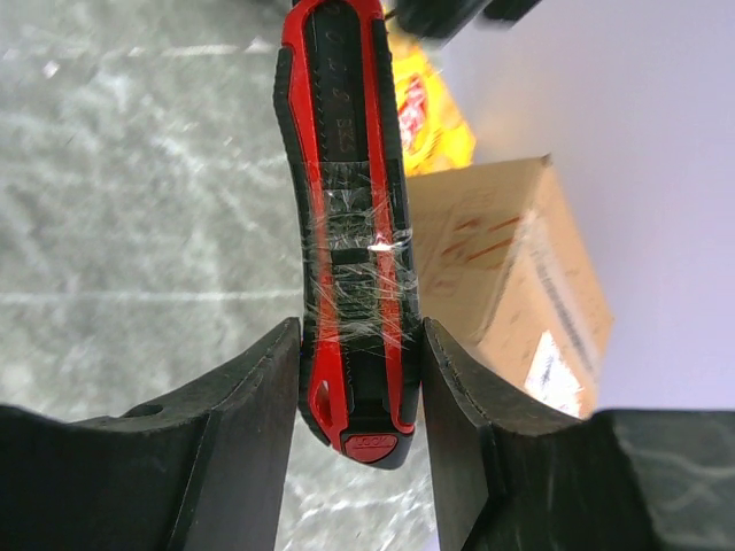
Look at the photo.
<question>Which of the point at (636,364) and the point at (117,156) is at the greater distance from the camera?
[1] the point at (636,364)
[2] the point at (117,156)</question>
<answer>1</answer>
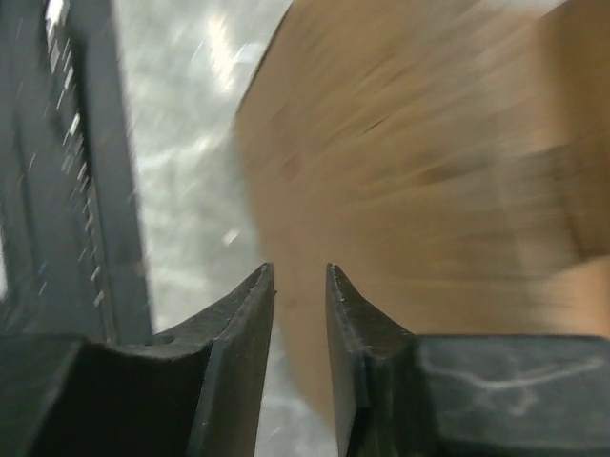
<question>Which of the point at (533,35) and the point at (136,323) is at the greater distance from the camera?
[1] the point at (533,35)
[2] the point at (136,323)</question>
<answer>2</answer>
